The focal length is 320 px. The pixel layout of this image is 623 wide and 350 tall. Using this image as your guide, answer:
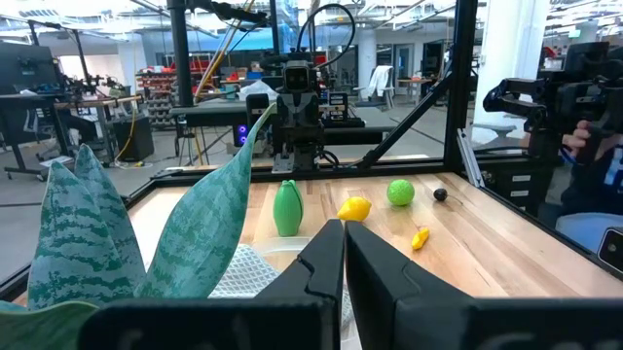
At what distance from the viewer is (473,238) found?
1.438 feet

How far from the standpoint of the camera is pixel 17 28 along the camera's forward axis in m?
3.75

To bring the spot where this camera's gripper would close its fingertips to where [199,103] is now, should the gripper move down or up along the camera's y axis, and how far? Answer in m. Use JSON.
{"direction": "up", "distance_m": 0.277}

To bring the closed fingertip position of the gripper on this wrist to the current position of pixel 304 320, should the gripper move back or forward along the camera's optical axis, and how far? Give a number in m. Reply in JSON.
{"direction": "back", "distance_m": 0.074}

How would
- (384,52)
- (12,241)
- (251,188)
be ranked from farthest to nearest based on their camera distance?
(384,52) → (12,241) → (251,188)

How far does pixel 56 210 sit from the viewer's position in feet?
0.44

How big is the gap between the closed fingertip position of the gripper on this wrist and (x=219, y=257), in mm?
60

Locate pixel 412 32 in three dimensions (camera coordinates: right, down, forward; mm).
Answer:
(1337, -1985, 4276)

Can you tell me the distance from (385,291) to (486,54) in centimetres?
401.5

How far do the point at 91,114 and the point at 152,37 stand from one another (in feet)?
4.77

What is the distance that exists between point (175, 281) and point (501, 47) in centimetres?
387.5

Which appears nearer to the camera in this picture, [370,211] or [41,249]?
[41,249]

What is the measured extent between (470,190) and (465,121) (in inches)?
6.45

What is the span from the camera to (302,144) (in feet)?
2.37

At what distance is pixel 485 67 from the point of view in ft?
11.16

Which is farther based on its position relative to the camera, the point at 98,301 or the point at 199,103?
the point at 199,103

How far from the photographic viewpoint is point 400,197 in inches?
21.42

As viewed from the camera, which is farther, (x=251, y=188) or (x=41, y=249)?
(x=251, y=188)

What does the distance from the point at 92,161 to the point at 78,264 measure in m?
0.07

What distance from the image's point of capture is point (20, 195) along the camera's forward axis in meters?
2.75

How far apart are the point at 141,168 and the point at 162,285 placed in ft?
11.84

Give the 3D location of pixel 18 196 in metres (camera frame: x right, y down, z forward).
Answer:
(-2.591, 0.167, 2.727)

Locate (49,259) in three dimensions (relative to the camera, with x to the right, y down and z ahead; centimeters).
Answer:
(-10.9, 3.3, 12.8)

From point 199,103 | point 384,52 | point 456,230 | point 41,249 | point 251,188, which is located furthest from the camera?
point 384,52

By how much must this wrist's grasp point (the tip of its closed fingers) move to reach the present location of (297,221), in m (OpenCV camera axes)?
(-0.035, 0.044, 0.353)

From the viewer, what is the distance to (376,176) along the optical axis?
2.315 feet

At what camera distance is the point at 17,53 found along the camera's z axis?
3.10 m
